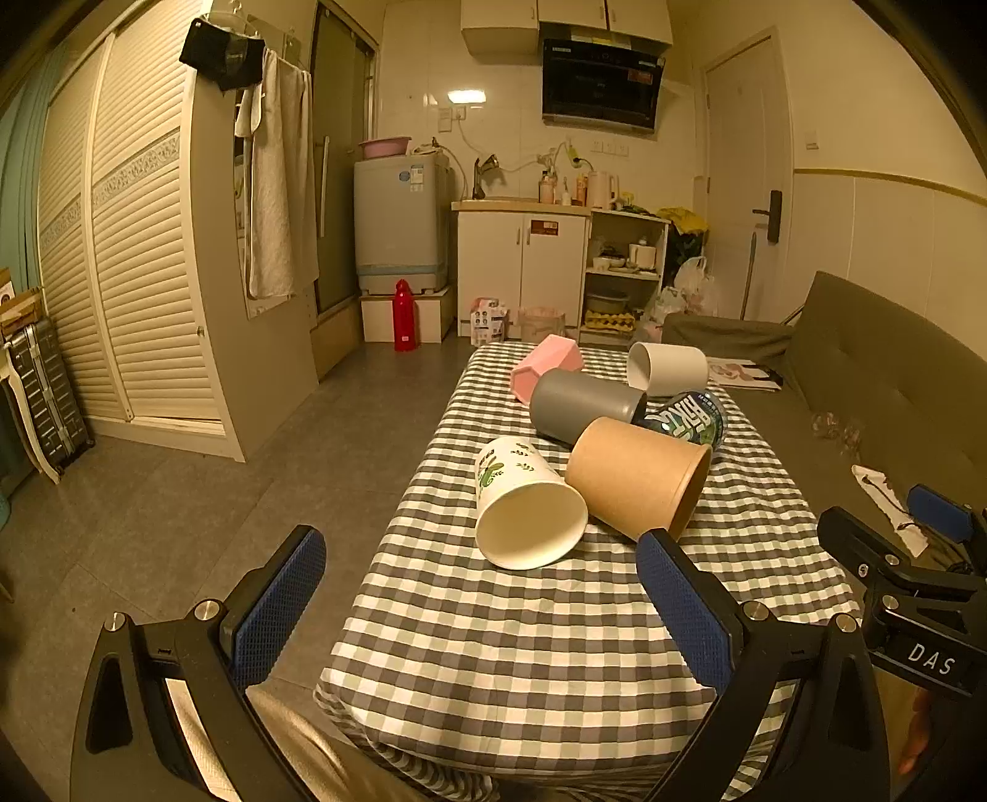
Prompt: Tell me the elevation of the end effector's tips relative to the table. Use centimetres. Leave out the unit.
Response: 10.6

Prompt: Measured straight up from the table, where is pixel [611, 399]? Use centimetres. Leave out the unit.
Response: 6.1

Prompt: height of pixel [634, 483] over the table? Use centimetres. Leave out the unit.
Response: 5.8

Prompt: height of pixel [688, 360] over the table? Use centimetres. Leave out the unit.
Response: 5.7

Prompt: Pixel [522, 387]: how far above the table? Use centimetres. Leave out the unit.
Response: 2.2

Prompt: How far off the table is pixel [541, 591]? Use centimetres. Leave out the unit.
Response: 0.0

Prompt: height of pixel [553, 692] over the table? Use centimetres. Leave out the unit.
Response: 0.0

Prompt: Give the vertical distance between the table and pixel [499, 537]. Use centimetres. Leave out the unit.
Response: 2.7

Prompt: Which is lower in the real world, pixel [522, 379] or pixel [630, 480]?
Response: pixel [522, 379]

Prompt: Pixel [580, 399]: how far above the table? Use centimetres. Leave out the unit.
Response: 5.5

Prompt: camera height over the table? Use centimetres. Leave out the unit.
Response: 20.2

